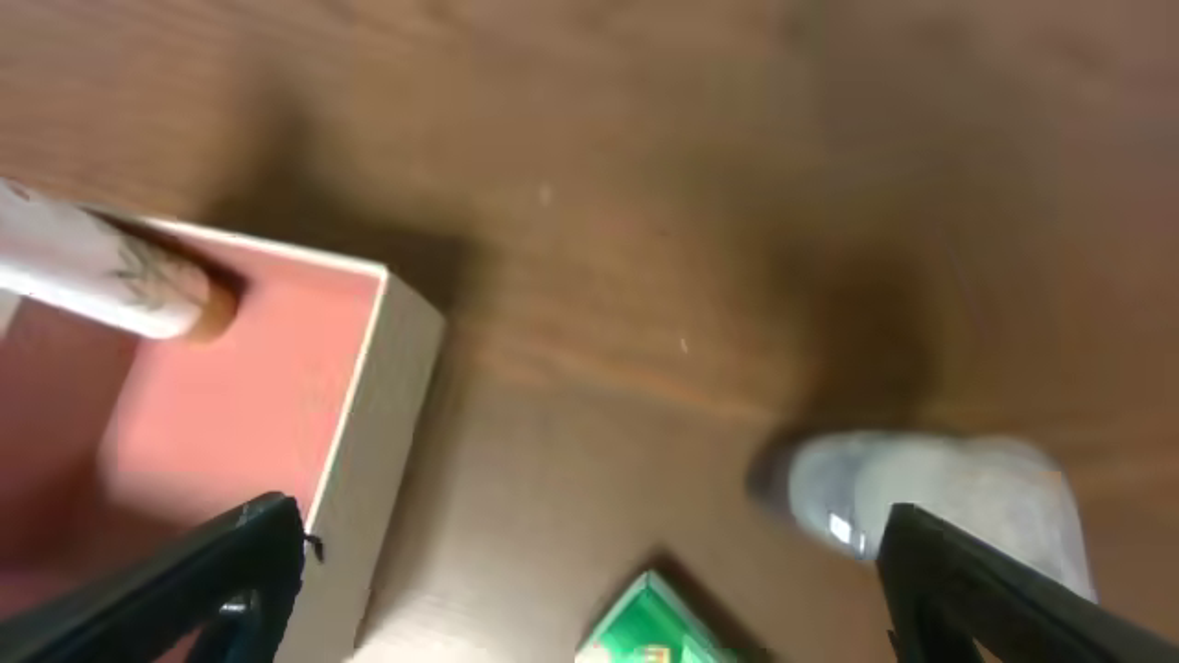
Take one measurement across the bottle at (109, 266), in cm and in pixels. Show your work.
Physical size ~ 4.4 cm
Opposite edges: (90, 317), (123, 231)
Apparent size = sqrt((123 - 90)**2 + (317 - 231)**2) = 92 px
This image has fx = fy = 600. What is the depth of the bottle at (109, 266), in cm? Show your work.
Distance from the camera = focal length * physical size / apparent size = 600 * 4.4 / 92 = 28.7 cm
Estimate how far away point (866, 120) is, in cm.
36.2
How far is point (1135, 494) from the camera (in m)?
0.304
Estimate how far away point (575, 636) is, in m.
0.310
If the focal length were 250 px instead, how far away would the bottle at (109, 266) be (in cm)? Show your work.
Distance from the camera = focal length * physical size / apparent size = 250 * 4.4 / 92 = 12.0 cm
